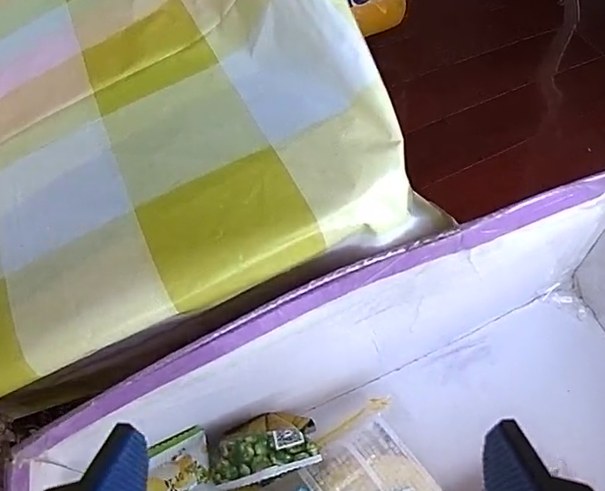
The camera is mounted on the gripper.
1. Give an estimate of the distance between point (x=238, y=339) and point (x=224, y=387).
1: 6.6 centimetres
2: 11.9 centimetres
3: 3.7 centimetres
3: 3.7 centimetres
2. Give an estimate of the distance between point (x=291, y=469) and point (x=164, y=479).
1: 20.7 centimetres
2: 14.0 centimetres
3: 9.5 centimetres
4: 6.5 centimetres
4: 6.5 centimetres
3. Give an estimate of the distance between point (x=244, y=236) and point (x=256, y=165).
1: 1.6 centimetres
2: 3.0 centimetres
2: 3.0 centimetres
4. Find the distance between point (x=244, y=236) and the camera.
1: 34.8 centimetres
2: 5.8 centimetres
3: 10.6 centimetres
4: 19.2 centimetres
4: 19.2 centimetres
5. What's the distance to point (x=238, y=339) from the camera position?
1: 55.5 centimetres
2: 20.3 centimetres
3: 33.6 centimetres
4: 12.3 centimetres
2: 20.3 centimetres
